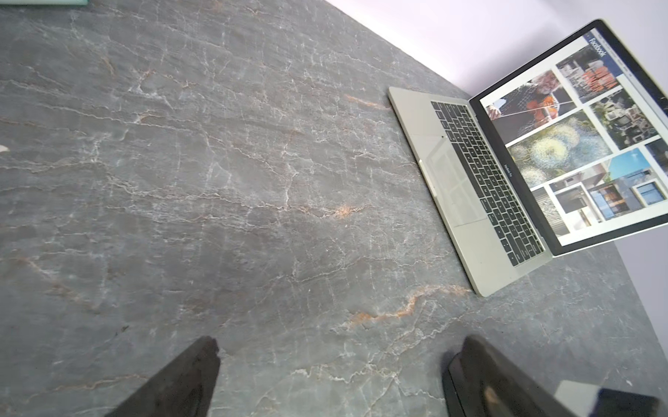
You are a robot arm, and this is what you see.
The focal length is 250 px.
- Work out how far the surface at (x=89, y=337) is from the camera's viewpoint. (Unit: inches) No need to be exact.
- 6 inches
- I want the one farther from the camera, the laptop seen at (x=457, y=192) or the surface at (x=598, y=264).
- the surface at (x=598, y=264)
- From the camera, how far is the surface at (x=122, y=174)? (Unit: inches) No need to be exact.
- 8 inches
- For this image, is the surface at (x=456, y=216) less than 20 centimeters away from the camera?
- nope
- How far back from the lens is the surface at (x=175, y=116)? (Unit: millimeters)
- 228 millimeters
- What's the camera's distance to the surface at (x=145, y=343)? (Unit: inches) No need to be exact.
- 6 inches
